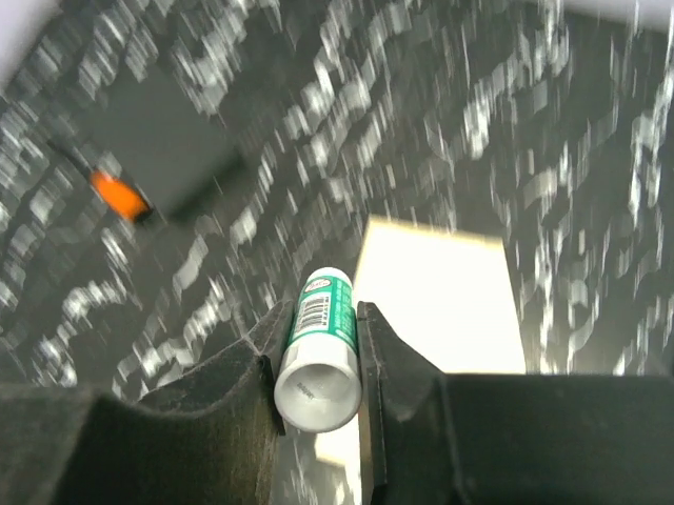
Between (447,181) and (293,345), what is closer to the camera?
(293,345)

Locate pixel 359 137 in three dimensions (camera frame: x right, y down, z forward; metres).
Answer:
(0.024, -0.121, 0.480)

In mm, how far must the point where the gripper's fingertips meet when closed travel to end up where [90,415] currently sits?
114

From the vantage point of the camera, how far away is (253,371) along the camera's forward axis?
87mm

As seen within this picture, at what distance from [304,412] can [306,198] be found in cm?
37.4

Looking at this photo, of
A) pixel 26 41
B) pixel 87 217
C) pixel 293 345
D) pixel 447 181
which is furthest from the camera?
pixel 26 41

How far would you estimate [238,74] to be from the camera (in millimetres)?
524

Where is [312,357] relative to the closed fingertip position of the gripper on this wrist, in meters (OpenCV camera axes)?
(-0.002, 0.005, -0.042)

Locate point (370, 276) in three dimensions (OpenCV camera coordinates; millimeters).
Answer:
(32, 23, 440)

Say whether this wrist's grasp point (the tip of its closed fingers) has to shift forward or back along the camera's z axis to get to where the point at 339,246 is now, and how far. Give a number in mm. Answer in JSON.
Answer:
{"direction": "forward", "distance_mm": 303}

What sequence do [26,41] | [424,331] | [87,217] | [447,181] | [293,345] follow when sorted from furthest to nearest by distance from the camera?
1. [26,41]
2. [87,217]
3. [447,181]
4. [424,331]
5. [293,345]

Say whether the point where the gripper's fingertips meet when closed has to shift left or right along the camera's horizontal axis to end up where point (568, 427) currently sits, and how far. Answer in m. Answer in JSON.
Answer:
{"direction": "right", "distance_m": 0.020}

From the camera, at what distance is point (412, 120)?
1.561 feet

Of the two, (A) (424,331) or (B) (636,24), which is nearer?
(A) (424,331)

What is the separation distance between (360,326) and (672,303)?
39.9 cm

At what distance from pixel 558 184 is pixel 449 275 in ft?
0.46

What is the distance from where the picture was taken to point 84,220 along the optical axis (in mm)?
505

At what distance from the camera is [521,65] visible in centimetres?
47.3

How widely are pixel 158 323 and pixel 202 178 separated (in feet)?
0.50

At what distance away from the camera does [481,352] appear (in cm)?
40.7

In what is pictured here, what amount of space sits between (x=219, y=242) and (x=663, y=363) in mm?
426

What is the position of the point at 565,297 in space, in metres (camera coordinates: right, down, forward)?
(0.208, 0.041, 0.408)

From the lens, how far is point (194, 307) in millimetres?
460

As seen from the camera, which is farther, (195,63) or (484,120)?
(195,63)

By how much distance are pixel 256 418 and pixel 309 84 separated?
1.554ft

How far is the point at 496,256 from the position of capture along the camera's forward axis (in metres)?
0.43

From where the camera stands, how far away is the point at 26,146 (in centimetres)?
54.3
